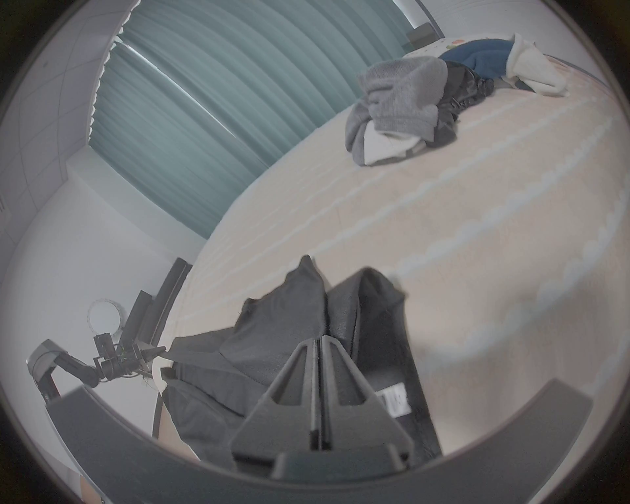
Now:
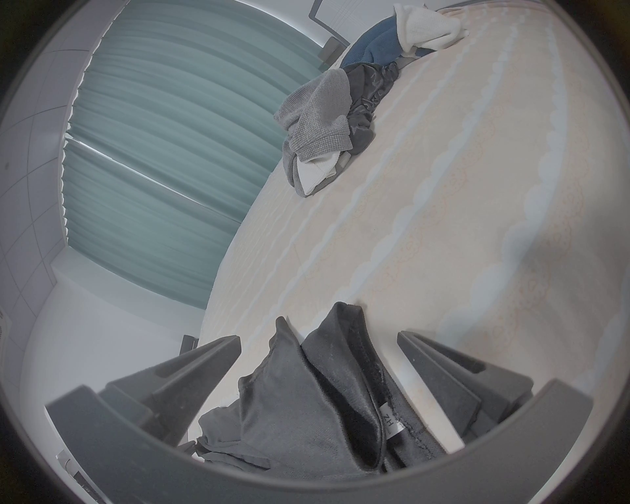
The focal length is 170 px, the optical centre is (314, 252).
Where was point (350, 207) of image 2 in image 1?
[414, 195]
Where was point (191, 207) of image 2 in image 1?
[225, 136]
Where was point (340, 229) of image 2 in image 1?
[398, 212]
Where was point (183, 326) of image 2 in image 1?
[180, 249]
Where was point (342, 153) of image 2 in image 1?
[421, 140]
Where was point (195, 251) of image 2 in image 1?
[214, 180]
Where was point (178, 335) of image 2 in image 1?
[172, 256]
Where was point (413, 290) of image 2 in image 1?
[459, 295]
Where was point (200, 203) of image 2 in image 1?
[234, 135]
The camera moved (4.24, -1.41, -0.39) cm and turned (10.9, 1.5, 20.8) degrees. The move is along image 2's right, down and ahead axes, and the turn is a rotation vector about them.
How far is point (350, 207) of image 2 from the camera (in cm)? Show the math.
Same point in image 1: (414, 195)
Lens distortion: too large to triangulate
Depth by eye: about 18.9 cm
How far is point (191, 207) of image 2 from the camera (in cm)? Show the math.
Same point in image 1: (225, 136)
Lens distortion: too large to triangulate
Depth by eye: about 139.5 cm
